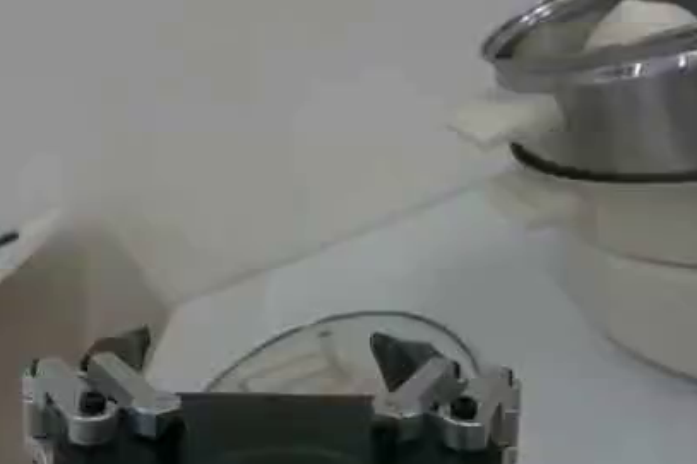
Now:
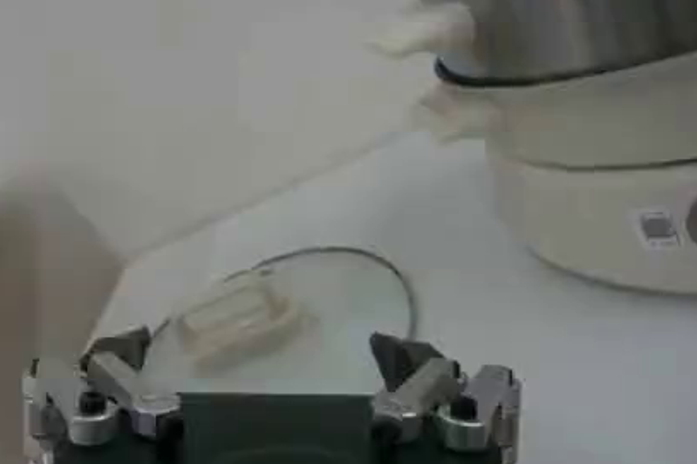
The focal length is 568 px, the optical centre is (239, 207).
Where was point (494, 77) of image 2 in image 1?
[580, 169]
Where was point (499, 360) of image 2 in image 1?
[579, 451]
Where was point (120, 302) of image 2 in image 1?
[166, 347]
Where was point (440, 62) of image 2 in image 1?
[518, 143]
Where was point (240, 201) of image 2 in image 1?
[290, 253]
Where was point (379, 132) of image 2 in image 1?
[433, 192]
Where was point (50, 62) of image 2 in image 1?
[112, 111]
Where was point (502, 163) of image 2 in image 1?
[581, 248]
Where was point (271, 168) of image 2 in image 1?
[323, 222]
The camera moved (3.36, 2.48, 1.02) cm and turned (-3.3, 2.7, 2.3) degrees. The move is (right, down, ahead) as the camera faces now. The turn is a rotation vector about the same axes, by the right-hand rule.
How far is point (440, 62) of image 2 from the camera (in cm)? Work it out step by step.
In image 1: (518, 143)
Lens distortion: small
Corrected for the turn = (518, 143) rotated by (3.3, -2.7, -2.3) degrees = (484, 101)
Shift in x = 484 − 440 = 44 px
Pixels from centre = 484 − 239 = 245 px
Depth = (focal length × move right − pixels from centre × move ahead) ÷ shift = (568 × 3.36 − 245 × 1.02) ÷ 44 = (1908.48 − 249.9) ÷ 44 = 1658.58 ÷ 44 = 37.7 cm
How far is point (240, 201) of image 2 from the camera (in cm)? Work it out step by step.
In image 1: (290, 253)
Lens distortion: small
Corrected for the turn = (290, 253) rotated by (3.3, -2.7, -2.3) degrees = (264, 219)
Shift in x = 264 − 240 = 24 px
Pixels from centre = 264 − 239 = 25 px
Depth = (focal length × move right − pixels from centre × move ahead) ÷ shift = (568 × 3.36 − 25 × 1.02) ÷ 24 = (1908.48 − 25.5) ÷ 24 = 1882.98 ÷ 24 = 78.5 cm
